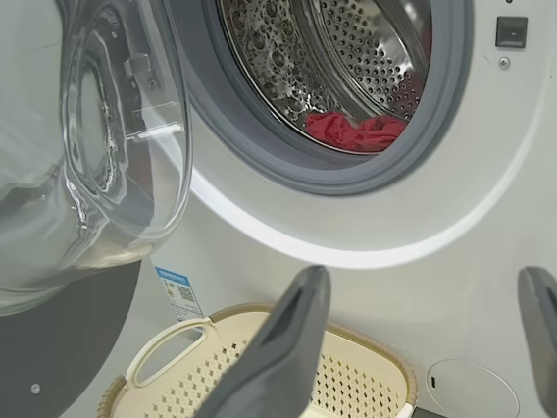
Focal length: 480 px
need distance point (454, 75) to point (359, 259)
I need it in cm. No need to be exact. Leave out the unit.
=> 20
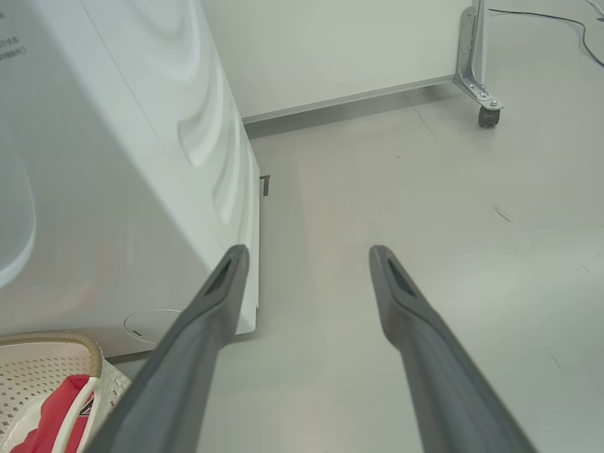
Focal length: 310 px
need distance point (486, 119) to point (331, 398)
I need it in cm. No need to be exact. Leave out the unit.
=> 69
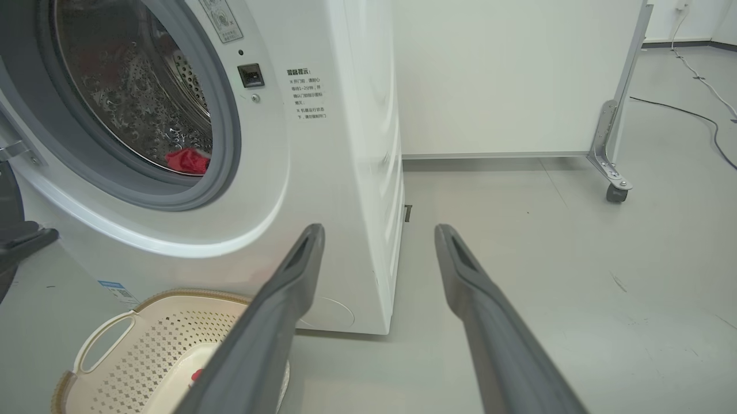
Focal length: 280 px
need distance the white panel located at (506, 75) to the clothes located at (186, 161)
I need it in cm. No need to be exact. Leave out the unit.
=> 77
